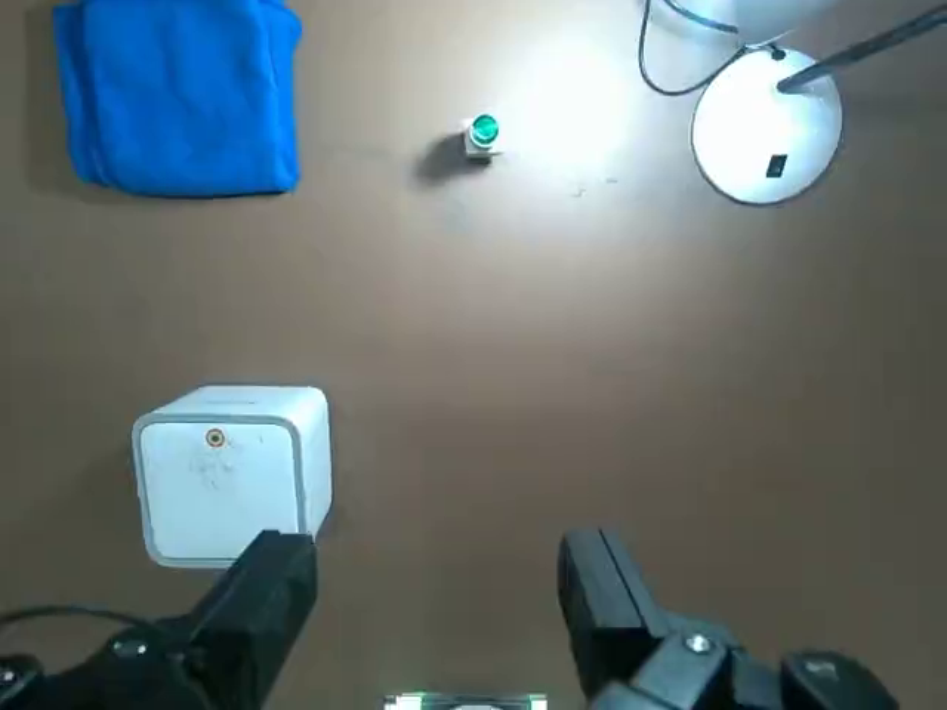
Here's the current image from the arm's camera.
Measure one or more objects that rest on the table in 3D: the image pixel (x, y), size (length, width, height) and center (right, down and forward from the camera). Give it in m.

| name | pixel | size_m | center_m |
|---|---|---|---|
| white plastic box | [216, 468] | [0.151, 0.149, 0.121] | [-0.220, 0.108, 0.561] |

